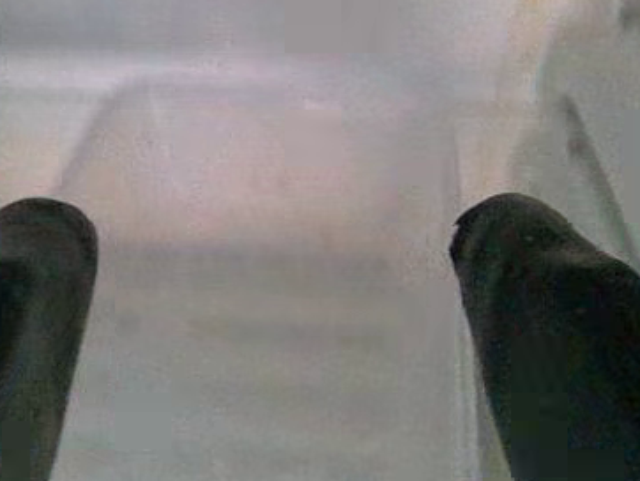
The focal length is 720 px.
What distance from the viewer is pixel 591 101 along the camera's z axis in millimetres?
282

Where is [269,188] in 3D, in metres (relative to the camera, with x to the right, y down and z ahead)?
(-0.025, -0.026, 0.349)

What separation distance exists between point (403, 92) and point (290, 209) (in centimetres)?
9.0

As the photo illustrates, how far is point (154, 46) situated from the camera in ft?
0.95

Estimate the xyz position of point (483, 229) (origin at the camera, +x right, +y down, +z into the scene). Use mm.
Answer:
(21, -2, 99)

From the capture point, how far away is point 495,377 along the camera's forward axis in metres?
0.09

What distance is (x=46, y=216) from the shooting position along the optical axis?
8.8 cm

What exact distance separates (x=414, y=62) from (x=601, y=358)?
23.4 centimetres

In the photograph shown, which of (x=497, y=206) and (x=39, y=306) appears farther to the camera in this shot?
(x=497, y=206)

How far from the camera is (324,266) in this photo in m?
0.39

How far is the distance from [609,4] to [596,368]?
0.23 metres

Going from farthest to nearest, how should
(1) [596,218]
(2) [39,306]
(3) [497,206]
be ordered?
(1) [596,218] → (3) [497,206] → (2) [39,306]

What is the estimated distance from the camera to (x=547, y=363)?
0.08 metres

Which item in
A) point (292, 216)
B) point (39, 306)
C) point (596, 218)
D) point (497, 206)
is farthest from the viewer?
point (292, 216)

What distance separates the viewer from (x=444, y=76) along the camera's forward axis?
0.29m

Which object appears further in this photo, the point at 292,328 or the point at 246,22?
the point at 292,328

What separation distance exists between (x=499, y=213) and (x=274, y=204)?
0.865 feet

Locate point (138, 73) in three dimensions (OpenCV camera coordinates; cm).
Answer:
(-7.8, -7.2, 29.7)

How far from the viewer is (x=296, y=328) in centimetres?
37.4

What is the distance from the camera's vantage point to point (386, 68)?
29.3cm

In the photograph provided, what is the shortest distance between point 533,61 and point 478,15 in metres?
0.03

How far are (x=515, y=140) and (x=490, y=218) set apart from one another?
0.23 metres

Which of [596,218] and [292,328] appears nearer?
[596,218]
